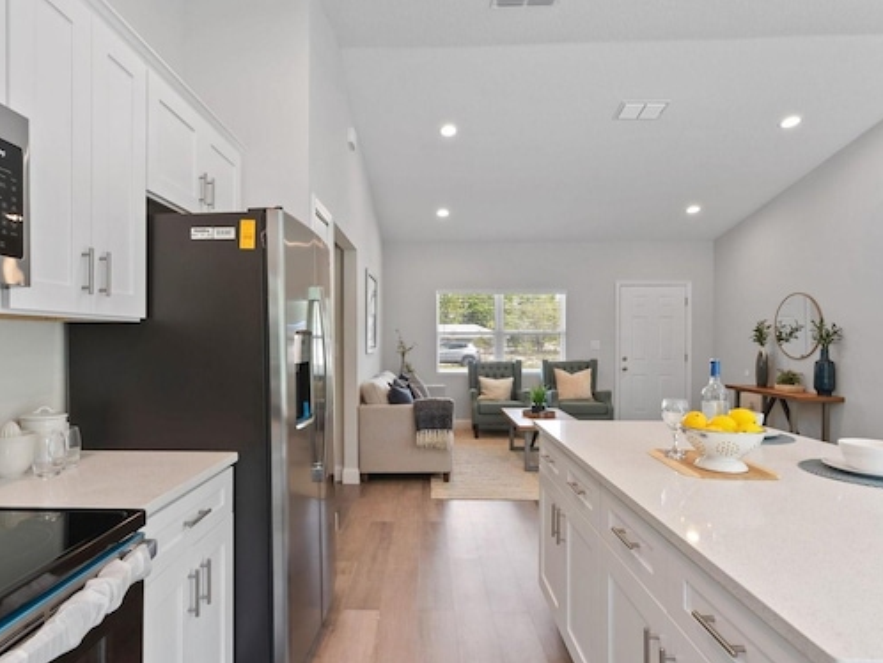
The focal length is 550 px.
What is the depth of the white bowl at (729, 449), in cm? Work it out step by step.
Edges: (684, 433), (764, 436)
True size ≈ 22.5 cm
Size in pixels = sqrt((764 - 684)^2 + (436 - 433)^2) = 80 px
Distance = focal length * true size / size in pixels = 550 * 22.5 / 80 = 154.7 cm
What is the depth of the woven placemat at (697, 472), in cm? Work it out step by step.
Edges: (648, 452), (778, 479)
True size ≈ 37.9 cm
Size in pixels = sqrt((778 - 648)^2 + (479 - 452)^2) = 133 px
Distance = focal length * true size / size in pixels = 550 * 37.9 / 133 = 156.7 cm
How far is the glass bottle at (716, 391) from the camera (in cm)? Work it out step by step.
Edges: (713, 358), (713, 417)
True size ≈ 19.9 cm
Size in pixels = 417 - 358 = 59 px
Distance = focal length * true size / size in pixels = 550 * 19.9 / 59 = 185.5 cm
